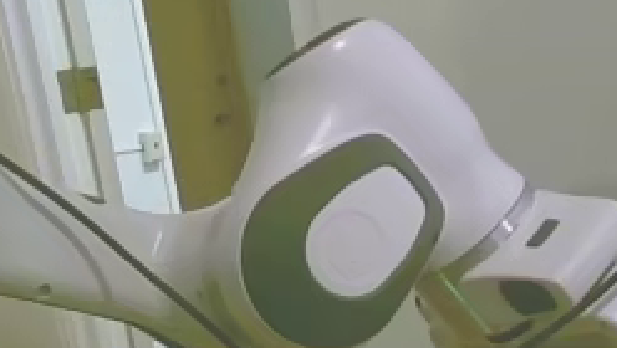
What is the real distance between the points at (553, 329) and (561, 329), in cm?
0.6
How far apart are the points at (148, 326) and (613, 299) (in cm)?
25.1
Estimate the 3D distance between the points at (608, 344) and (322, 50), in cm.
20.7
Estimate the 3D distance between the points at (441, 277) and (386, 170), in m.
0.078
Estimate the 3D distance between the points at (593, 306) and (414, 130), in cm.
12.4
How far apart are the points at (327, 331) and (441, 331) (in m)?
0.176
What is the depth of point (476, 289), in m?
0.510
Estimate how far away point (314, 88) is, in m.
0.478
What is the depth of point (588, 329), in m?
0.514
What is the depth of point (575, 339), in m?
0.529
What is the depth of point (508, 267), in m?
0.499
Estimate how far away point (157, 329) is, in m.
0.543
